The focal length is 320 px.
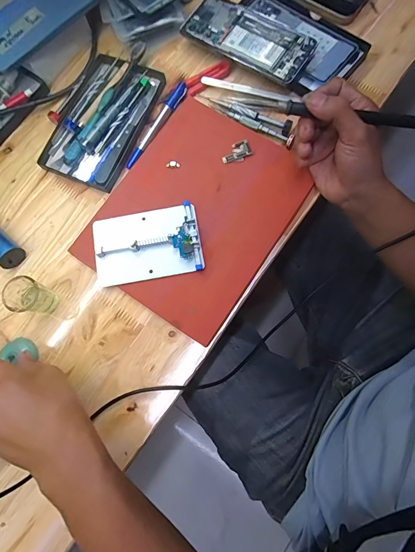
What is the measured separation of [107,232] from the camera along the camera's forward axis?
36.5cm

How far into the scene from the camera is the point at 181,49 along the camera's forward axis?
0.43m

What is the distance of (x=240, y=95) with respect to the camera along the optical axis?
40.0cm

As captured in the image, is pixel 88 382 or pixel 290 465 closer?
pixel 88 382

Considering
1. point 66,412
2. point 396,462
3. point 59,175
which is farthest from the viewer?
point 59,175

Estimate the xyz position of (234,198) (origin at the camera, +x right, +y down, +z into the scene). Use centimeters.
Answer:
(3.2, -9.1, 37.1)

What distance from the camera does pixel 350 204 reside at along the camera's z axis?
34.6 centimetres

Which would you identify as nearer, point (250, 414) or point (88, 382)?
point (88, 382)

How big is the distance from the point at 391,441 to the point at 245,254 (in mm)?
245

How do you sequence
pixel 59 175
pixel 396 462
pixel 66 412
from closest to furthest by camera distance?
pixel 66 412 → pixel 396 462 → pixel 59 175

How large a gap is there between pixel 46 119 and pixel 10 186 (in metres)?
0.10

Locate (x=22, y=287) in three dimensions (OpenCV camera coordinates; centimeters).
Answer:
(-19.5, 1.2, 33.6)

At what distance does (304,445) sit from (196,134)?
0.43 meters

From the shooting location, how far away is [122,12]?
398mm

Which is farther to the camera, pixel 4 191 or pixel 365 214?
pixel 4 191

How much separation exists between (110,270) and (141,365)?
11.1cm

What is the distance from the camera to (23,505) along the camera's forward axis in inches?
12.51

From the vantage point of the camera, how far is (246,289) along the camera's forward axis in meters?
0.36

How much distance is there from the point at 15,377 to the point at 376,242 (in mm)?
382

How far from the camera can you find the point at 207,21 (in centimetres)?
40.6

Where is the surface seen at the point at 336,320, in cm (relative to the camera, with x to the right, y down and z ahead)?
(21.1, 7.2, 51.8)

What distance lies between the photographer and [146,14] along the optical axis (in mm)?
396

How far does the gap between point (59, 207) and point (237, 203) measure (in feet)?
0.71
